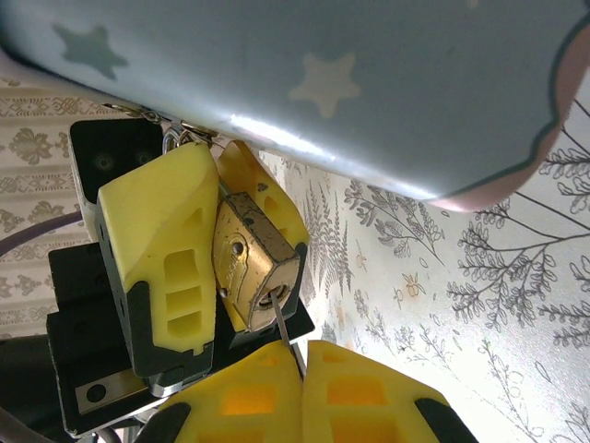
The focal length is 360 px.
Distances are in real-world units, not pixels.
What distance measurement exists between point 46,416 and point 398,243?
0.19 meters

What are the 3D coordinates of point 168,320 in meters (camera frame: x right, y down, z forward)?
(-0.038, 0.029, 0.105)

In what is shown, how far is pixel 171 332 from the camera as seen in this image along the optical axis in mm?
108

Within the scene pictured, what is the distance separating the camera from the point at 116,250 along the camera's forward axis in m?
0.09

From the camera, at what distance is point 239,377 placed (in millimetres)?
72

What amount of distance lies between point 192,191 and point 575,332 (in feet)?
0.33

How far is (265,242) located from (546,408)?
3.53 inches

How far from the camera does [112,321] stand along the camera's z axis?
13.6cm

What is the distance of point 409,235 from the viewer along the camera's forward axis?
0.531 ft

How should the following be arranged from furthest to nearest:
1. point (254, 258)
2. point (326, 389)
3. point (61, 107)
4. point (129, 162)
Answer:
point (61, 107) > point (129, 162) > point (254, 258) > point (326, 389)

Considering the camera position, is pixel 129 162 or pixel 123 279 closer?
pixel 123 279

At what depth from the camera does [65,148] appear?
2.269 feet

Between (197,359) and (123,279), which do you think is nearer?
(123,279)

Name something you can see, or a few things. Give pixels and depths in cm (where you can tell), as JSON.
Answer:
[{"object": "key", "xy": [283, 328]}, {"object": "padlock", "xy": [253, 263], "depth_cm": 9.0}]

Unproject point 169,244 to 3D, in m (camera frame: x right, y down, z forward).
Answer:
(-0.033, 0.006, 0.092)

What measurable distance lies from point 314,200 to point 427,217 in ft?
0.59

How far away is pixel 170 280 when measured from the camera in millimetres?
98

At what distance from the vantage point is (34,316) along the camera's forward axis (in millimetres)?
771
